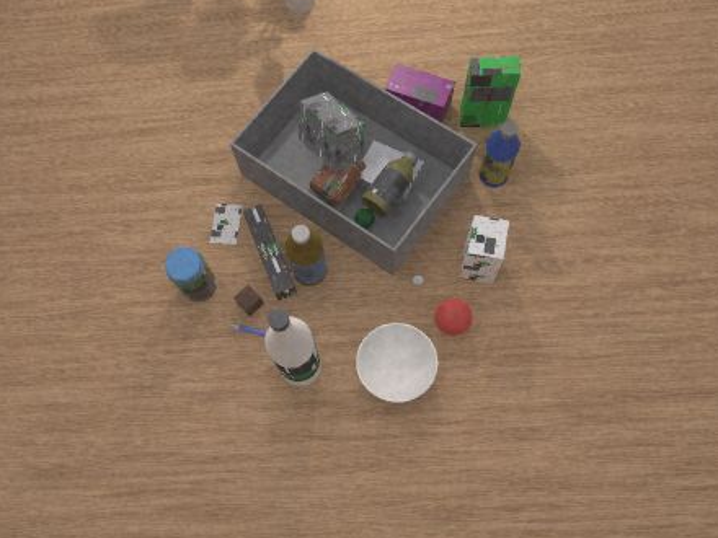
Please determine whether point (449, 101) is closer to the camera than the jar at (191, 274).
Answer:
No
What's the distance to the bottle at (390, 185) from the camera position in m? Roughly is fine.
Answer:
Around 1.3 m
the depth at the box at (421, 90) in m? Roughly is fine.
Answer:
Around 1.4 m
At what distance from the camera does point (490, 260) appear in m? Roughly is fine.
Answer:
Around 1.2 m
